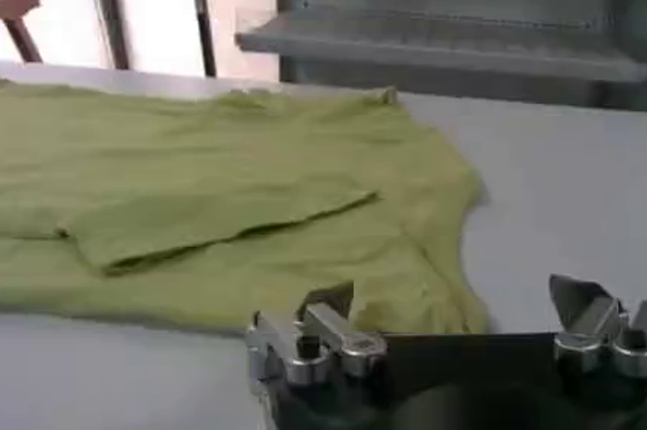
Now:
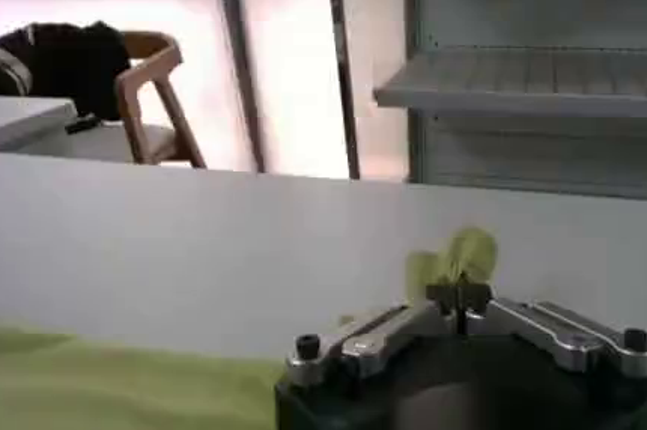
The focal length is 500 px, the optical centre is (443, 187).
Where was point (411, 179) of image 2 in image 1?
hidden
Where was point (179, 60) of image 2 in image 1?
[36, 3]
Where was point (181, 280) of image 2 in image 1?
[10, 120]
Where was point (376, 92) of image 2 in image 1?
[239, 36]
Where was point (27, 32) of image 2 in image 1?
out of view
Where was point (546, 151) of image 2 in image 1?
hidden
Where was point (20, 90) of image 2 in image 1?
out of view
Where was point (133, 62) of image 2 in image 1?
out of view
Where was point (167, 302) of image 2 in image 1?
out of view
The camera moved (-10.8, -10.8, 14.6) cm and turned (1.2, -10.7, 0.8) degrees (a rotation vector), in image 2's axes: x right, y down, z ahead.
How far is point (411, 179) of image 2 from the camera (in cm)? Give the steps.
Same point in image 1: hidden, so can't triangulate
Depth by eye ≈ 147.5 cm
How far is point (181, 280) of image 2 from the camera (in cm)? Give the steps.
Same point in image 1: (10, 120)
Lens distortion: too large to triangulate
Depth by eye ≈ 34.3 cm
